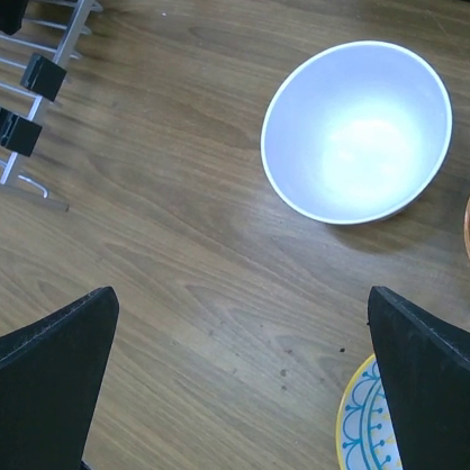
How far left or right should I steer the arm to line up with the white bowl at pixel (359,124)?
Right 8.0 centimetres.

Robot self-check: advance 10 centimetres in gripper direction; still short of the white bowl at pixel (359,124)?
Yes.

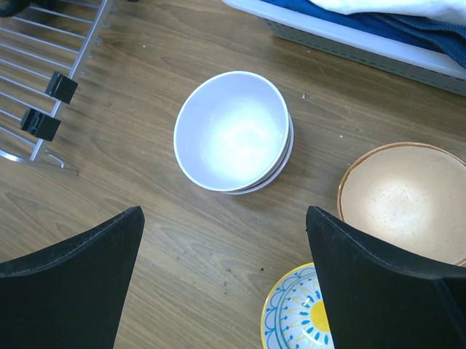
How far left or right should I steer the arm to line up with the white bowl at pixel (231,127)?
Right 0.4 centimetres.

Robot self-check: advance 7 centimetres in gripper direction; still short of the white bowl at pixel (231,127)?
Yes.

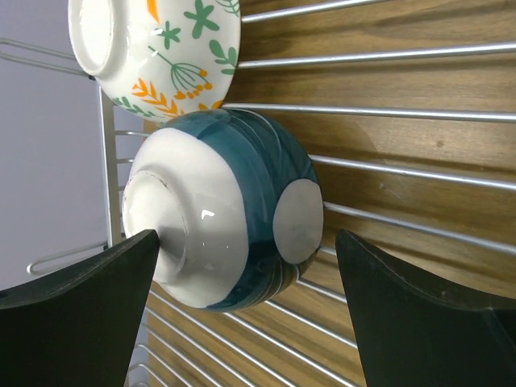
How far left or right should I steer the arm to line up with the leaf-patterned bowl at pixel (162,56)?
Left 4.4 centimetres.

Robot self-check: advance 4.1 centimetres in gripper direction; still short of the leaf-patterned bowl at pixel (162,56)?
Yes.

